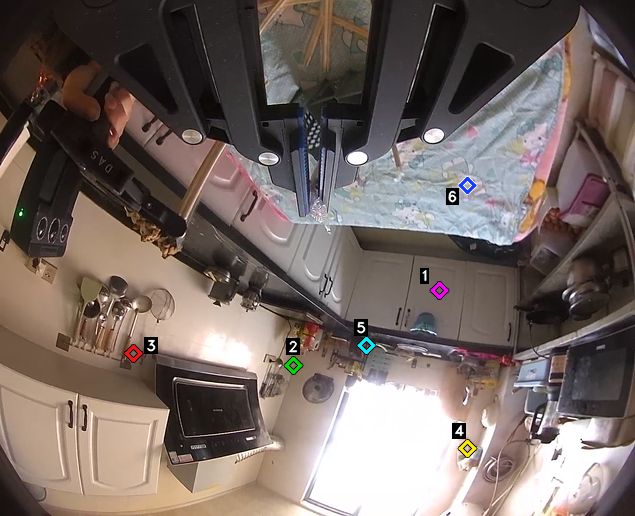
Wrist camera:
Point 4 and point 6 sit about 211 centimetres from each other.
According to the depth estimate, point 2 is 222 centimetres from the camera.
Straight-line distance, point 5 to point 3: 177 centimetres.
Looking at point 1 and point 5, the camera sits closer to point 1.
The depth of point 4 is 129 centimetres.
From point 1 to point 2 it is 151 centimetres.
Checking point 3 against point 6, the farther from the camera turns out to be point 3.
